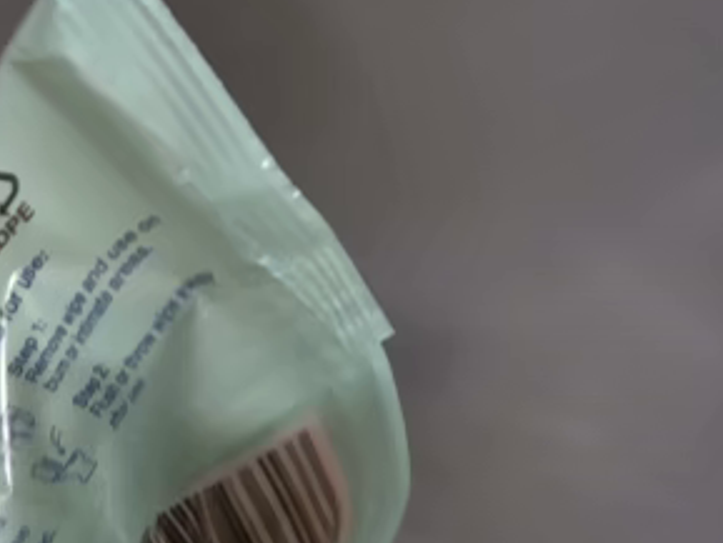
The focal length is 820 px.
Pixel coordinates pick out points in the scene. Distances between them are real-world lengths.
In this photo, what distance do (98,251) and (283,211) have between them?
21 millimetres

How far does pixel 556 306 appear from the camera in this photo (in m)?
0.12

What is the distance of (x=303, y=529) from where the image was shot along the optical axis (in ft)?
0.29

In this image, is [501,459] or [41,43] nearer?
[41,43]

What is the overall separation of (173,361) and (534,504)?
0.06m

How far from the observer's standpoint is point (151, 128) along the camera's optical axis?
3.51 inches

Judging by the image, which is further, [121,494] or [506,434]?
[506,434]

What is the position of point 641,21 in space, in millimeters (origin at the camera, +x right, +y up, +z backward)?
(37, 34, -121)

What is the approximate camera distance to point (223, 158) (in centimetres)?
9.1

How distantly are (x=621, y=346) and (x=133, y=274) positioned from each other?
0.07 meters

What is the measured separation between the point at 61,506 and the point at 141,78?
0.161 feet

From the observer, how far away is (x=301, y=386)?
8.9cm

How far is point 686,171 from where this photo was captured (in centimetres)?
12.3

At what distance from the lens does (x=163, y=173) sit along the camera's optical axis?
0.09 metres

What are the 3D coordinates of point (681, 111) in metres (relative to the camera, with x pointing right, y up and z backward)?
(0.043, 0.022, -0.123)

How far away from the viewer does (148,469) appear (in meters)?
0.09

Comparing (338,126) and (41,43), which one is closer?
(41,43)

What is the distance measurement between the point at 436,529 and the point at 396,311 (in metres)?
0.03

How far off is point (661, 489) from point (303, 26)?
0.276 feet

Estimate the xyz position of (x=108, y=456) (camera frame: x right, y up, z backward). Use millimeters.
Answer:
(-28, -21, -86)

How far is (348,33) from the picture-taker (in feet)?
0.38
